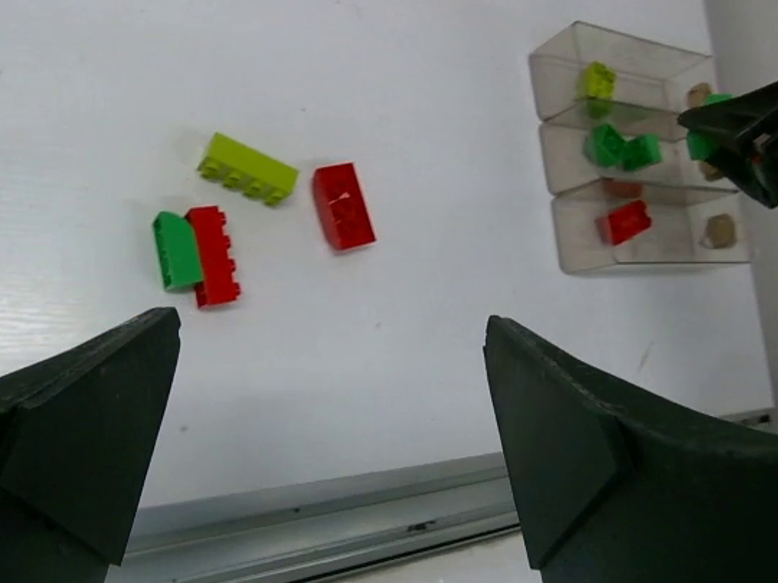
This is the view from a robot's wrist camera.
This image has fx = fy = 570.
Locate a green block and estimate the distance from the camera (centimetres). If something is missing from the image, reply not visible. x=176, y=249, 34.9 cm
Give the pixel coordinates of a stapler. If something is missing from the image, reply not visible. not visible
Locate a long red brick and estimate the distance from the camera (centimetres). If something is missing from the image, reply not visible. x=213, y=255, 35.9 cm
